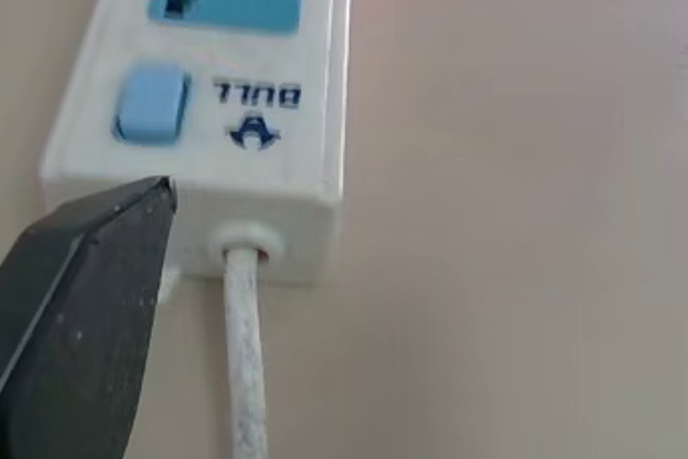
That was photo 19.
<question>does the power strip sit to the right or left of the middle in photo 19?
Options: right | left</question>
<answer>left</answer>
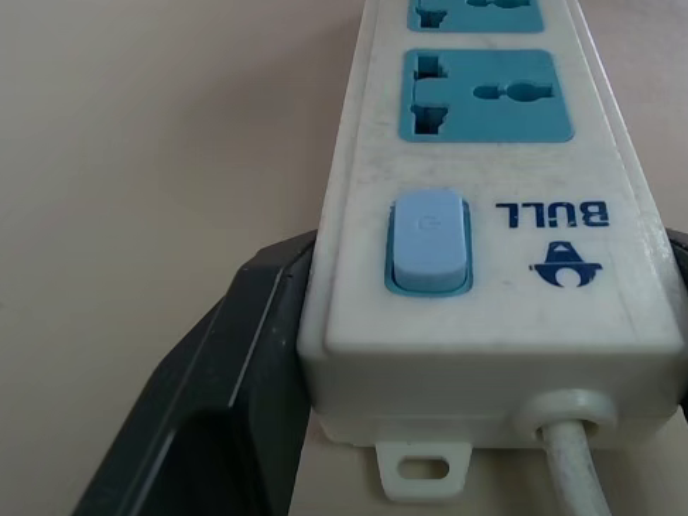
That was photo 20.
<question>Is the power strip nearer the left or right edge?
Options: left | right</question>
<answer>right</answer>
